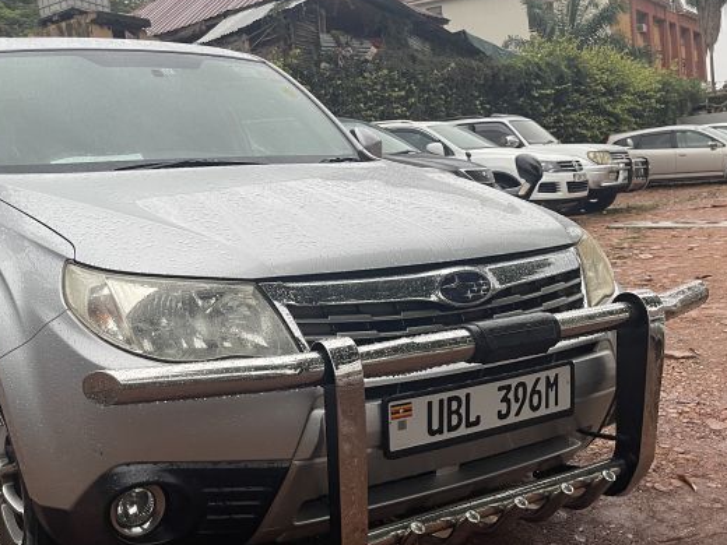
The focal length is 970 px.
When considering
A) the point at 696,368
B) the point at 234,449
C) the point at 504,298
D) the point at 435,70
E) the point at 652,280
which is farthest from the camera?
the point at 435,70

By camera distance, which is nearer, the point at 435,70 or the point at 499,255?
the point at 499,255

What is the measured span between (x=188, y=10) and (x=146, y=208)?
81.1 ft

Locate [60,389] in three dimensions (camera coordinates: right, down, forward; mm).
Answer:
(-677, 260, 2112)

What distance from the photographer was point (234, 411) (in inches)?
80.6

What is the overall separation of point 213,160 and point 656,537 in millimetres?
1930

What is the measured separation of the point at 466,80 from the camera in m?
20.3

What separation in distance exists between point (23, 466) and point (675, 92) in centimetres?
2929

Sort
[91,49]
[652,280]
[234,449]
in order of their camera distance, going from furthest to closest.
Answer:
[652,280] > [91,49] > [234,449]

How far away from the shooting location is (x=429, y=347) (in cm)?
209

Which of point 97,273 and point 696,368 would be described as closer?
point 97,273

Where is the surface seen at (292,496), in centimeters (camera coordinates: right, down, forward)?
(-16, 50, 212)

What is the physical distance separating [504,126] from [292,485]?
1327 centimetres

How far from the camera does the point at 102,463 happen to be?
2.06 meters

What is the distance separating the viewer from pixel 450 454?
2.31m

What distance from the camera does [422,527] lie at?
2196 mm

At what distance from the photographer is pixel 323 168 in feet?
10.8

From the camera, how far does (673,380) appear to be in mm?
5019

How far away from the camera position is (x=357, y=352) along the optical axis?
201 centimetres

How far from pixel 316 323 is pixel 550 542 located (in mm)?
1469

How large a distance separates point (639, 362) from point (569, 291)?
0.28 meters

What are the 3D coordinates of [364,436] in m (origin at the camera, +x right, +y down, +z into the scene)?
(0.00, 0.35, 2.06)

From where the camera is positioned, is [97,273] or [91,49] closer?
[97,273]
